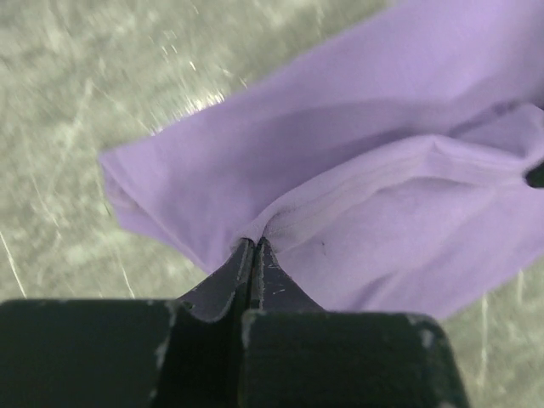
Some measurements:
Q1. Give me the depth of the lavender shirt at [382, 238].
[A] 10.7 cm [B] 22.4 cm
A1. B

Q2. How far into the scene is the point at [128, 93], counting from the camera?
[A] 20.8 cm [B] 9.7 cm
A2. A

Q3. Compared with the point at [124, 18], is the point at [59, 215] farther from the camera?
[A] No [B] Yes
A3. B

